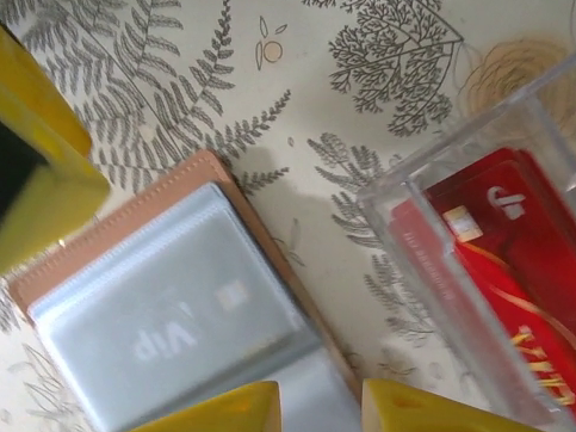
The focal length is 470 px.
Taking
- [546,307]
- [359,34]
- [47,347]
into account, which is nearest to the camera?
[546,307]

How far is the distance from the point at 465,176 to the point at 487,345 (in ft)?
0.223

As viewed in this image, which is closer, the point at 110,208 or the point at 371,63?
the point at 371,63

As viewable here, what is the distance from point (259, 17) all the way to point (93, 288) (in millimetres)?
120

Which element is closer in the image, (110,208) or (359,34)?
(359,34)

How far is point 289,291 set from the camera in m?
0.173

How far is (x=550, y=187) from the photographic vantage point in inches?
4.37

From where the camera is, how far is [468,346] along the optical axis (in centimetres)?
16.4

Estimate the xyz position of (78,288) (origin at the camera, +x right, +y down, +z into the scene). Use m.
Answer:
(-0.081, 0.028, 0.185)

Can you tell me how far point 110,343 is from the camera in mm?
182

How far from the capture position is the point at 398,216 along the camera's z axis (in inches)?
6.51

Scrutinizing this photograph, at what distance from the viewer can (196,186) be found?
175 millimetres

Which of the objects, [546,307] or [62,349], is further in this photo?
[62,349]

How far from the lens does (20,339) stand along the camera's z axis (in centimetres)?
20.5

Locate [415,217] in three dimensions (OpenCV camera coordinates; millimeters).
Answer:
(44, 1, 159)

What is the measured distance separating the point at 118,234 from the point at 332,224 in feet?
0.270

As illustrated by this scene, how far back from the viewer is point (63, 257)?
189mm

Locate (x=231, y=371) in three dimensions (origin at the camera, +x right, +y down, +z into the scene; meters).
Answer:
(-0.021, 0.058, 0.174)

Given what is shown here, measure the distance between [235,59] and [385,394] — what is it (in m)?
0.136

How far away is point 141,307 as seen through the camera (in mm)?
179

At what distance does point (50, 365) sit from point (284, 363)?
4.17 inches

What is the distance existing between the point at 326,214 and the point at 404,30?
71 millimetres

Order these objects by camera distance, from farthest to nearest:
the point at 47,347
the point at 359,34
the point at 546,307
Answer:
the point at 47,347 > the point at 359,34 > the point at 546,307
